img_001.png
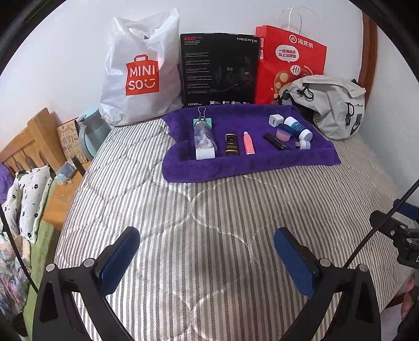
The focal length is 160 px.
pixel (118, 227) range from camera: 8.3 inches
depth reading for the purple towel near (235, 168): 10.0 inches
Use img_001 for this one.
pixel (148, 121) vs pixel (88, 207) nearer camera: pixel (88, 207)
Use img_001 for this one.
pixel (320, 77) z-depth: 10.7 inches
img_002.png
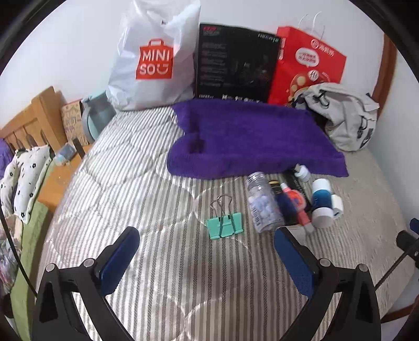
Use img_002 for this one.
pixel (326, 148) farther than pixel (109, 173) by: 2.1 inches
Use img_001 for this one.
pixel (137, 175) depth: 11.1 inches
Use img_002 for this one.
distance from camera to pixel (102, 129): 15.9 inches
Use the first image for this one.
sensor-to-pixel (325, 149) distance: 10.4 inches
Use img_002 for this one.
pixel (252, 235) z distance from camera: 7.6 inches
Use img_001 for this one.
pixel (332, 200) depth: 8.9 inches
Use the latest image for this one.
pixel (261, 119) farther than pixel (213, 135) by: 2.5 inches
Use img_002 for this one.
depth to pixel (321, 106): 12.0 inches
